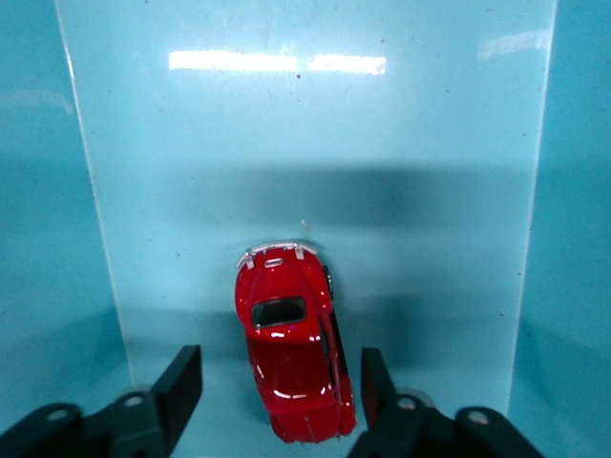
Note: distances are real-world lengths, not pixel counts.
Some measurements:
A straight line from the spot at column 129, row 71 to the spot at column 267, row 14 would be 7cm long.
The 3D distance between the spot at column 311, row 58 and the spot at column 410, row 360 comes to 17cm.
Between the spot at column 36, row 175 and the spot at column 450, row 340, the more distant from the lens is the spot at column 450, row 340.
Along the camera's viewing axis, the spot at column 332, row 297 is 20cm out.
The camera is separated from the spot at column 267, row 14 by 17cm.
Along the camera's viewing axis, the spot at column 129, row 71 is 18cm out.
The distance separating the spot at column 332, row 297 and the spot at column 450, row 340 is roughly 7cm.
